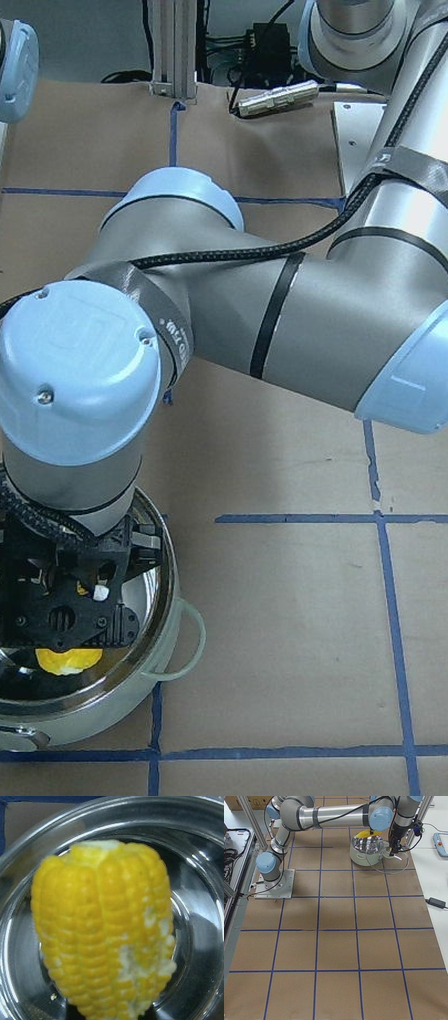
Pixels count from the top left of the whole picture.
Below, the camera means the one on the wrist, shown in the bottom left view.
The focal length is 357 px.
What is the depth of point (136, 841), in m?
0.263
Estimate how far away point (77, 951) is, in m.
0.121
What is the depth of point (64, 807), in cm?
33.1
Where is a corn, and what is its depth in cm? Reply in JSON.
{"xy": [103, 932], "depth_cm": 11.9}
